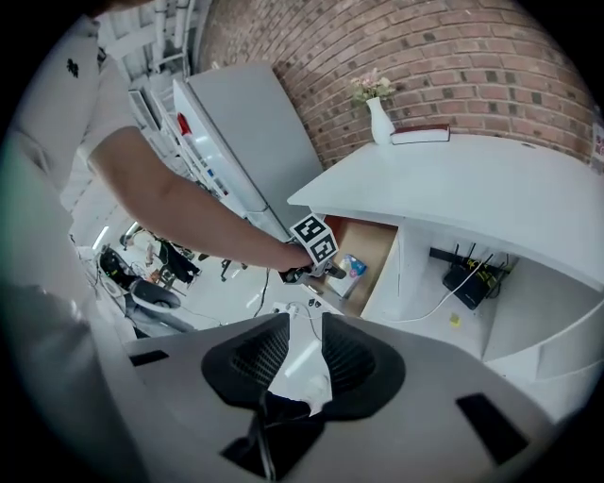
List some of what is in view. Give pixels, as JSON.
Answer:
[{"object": "vase", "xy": [375, 113]}]

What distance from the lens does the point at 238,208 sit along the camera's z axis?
1.266 metres

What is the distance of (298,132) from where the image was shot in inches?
31.83

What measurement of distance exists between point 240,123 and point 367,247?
874mm

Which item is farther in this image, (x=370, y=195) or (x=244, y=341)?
(x=370, y=195)

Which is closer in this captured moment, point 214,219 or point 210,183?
point 214,219

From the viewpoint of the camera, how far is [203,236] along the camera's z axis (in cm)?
19.7

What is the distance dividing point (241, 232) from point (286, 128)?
0.862 m

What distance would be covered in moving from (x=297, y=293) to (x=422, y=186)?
1145 mm

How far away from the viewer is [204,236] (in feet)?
0.649

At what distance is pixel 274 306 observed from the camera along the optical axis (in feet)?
3.788

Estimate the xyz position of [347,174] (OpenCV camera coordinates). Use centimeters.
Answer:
(14.6, -22.2, 44.3)

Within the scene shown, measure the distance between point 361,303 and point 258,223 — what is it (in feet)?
3.187

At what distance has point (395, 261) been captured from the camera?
360 millimetres

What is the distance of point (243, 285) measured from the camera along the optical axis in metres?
1.594

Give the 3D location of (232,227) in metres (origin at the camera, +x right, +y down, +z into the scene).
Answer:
(-0.117, -0.020, 0.219)

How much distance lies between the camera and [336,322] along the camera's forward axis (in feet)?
0.291

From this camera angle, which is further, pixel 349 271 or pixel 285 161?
pixel 285 161
